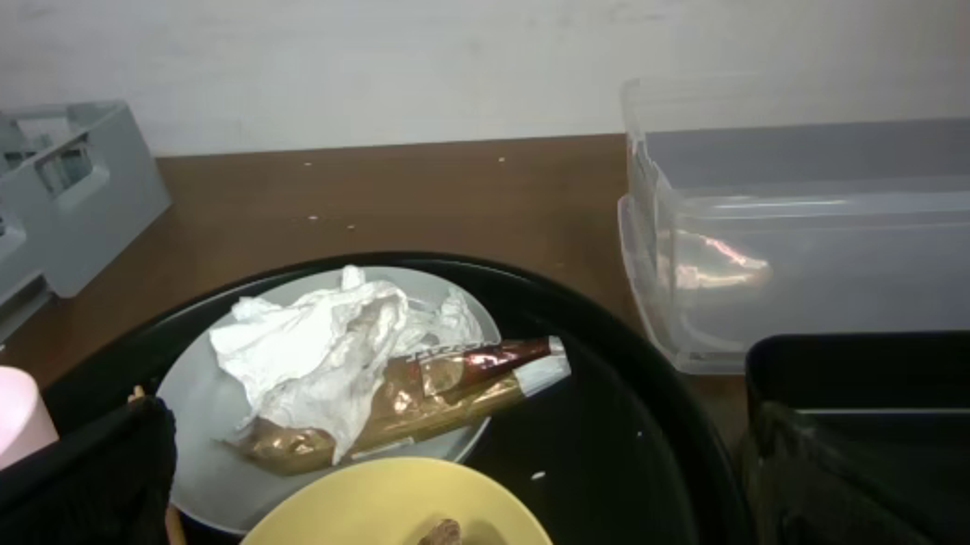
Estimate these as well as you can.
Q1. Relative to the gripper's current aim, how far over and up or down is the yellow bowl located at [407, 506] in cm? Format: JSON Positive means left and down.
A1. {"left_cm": 1.9, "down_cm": 12.5}

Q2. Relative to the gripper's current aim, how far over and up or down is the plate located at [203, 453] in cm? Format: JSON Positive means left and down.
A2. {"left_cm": 12.8, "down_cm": 16.4}

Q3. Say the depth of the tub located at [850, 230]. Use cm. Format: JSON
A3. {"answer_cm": 27.0}

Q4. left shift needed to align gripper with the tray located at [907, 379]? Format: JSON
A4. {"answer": false}

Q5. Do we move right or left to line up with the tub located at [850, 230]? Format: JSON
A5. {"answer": "right"}

